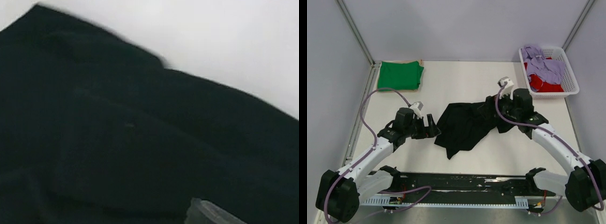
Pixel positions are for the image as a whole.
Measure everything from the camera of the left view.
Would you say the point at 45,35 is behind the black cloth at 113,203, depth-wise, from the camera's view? yes
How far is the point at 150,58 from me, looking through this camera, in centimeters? 33.9 centimeters
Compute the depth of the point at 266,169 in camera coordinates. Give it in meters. 0.270 meters
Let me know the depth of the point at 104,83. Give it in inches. 12.0 inches
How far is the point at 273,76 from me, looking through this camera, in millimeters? 336 millimeters
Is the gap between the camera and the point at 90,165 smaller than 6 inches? no
